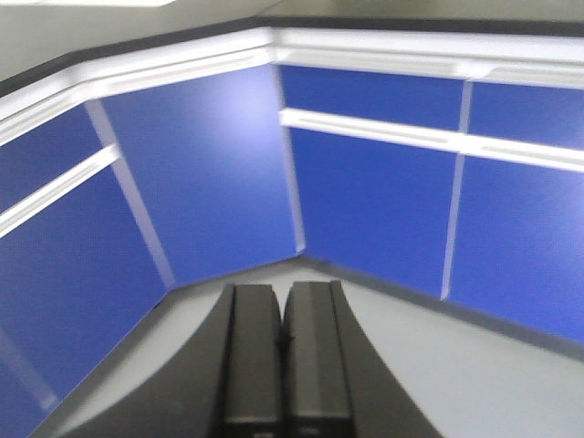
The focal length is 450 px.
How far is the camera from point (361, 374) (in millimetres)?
82

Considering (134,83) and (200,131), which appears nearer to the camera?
(134,83)

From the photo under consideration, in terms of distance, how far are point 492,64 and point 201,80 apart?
539mm

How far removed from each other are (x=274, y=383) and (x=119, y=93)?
0.91 meters

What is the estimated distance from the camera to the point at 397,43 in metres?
0.77

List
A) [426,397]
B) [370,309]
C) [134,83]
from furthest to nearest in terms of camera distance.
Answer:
[370,309], [426,397], [134,83]

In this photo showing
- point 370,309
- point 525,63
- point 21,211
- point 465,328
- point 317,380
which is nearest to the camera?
point 317,380

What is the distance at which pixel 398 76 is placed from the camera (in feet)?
2.68

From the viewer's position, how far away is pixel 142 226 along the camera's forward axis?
1.08m

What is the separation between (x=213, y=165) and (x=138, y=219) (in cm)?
22.6

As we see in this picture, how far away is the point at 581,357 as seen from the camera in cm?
96.5

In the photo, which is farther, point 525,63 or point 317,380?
point 525,63

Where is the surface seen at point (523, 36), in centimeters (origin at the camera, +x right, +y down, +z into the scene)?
(35.1, -24.0, 66.1)

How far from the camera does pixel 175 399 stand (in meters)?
0.07

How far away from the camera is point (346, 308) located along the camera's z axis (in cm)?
10.5

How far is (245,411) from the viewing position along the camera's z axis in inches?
2.99

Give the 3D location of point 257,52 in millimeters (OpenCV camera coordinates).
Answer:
(-50, -299, 913)

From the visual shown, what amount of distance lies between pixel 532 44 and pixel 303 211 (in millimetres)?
636

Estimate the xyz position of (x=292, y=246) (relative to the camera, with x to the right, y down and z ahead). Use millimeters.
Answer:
(27, 128, 1223)

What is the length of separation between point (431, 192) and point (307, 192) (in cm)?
30.4

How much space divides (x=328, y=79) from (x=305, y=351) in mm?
854

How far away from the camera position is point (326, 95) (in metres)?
0.92

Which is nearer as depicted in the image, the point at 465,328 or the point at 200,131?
the point at 200,131
